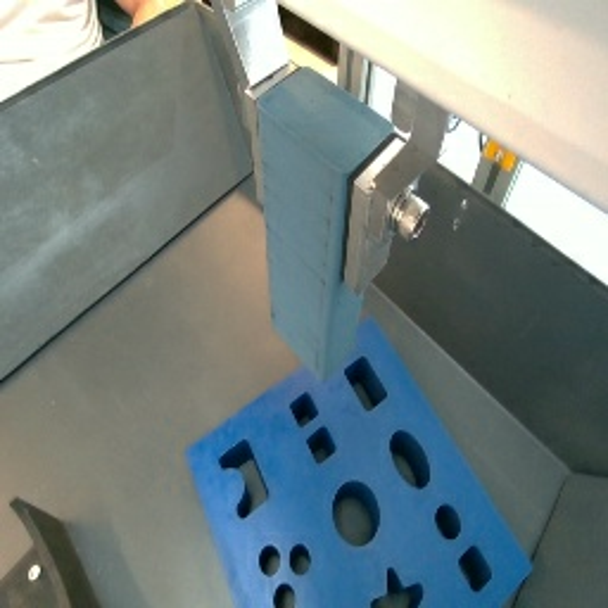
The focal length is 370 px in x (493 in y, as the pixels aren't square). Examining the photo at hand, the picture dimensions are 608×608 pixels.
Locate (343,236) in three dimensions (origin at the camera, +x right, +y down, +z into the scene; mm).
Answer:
(15, -17, 122)

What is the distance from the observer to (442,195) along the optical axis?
38.0 cm

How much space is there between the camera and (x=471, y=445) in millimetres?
411

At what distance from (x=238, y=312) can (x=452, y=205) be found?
0.275 m

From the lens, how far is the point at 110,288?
1.654 feet

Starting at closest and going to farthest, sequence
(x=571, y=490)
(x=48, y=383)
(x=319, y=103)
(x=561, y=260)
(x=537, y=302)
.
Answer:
(x=319, y=103)
(x=561, y=260)
(x=537, y=302)
(x=571, y=490)
(x=48, y=383)

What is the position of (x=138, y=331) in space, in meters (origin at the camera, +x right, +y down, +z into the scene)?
(-0.205, 0.027, 0.478)

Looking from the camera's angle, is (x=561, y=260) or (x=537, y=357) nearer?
(x=561, y=260)

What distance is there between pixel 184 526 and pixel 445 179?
37.5 centimetres

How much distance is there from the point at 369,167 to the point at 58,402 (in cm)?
46.4

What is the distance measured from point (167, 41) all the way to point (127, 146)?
0.420ft

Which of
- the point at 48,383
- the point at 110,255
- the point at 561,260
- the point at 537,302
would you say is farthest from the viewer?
the point at 110,255

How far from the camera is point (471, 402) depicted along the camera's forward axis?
432mm

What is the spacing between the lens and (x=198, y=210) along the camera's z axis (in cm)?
56.2

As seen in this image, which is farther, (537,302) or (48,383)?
(48,383)

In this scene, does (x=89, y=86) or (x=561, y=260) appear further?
(x=89, y=86)

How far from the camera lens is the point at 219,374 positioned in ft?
1.480

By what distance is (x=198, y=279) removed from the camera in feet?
1.686

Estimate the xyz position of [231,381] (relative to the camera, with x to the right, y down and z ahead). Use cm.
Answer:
(-7.9, 7.0, 44.7)

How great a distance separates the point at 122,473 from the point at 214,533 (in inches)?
5.45

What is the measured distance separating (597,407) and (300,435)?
0.933ft

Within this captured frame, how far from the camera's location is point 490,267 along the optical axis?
14.70 inches

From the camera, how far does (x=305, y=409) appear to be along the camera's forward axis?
41.0 cm
